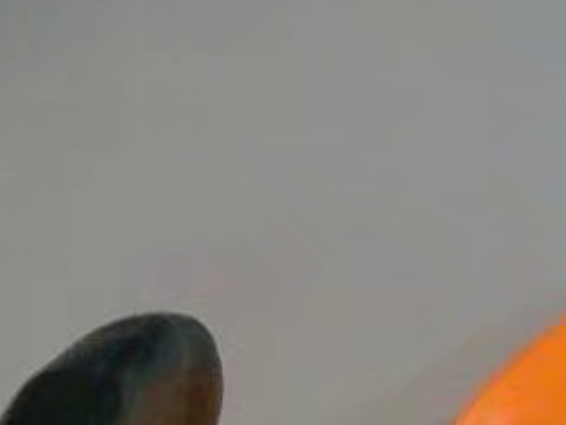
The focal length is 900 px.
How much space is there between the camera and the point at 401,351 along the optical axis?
0.670 feet

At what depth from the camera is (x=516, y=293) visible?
215 millimetres

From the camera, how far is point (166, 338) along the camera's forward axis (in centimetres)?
8.8

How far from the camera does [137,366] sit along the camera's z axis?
0.08m

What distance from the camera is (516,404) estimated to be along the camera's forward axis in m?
0.16

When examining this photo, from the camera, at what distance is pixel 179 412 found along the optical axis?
0.09 meters

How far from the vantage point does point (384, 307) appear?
0.719ft

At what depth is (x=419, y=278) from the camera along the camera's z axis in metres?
0.23

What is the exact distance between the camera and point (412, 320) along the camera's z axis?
213mm
